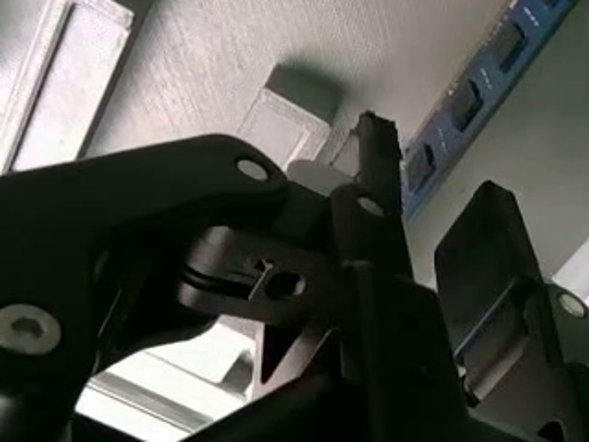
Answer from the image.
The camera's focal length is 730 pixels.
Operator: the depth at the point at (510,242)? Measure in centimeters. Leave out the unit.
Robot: 13
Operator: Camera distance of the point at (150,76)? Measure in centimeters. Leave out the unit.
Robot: 17
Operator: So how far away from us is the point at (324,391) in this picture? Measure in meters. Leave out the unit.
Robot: 0.09
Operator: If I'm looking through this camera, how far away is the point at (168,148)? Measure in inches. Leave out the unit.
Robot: 5
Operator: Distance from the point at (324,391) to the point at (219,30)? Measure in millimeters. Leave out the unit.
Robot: 105
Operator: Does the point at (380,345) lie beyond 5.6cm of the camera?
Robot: Yes.
